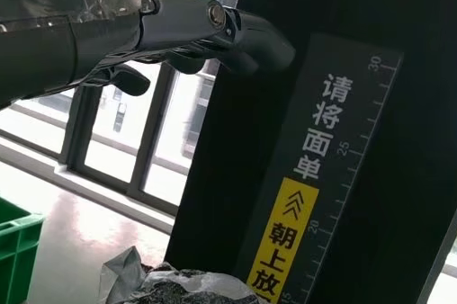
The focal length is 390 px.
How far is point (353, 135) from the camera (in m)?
0.226
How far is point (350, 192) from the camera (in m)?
0.230
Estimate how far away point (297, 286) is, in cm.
25.0
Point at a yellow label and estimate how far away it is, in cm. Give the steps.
Position in the image: (296, 195)
Endpoints: (264, 234), (297, 246)
Apparent size = √((297 - 264)² + (246 - 234)²) = 35 px
True size ≈ 2.2 cm
Distance from the camera = focal length × true size / apparent size = 390 × 2.2 / 35 = 24.5 cm
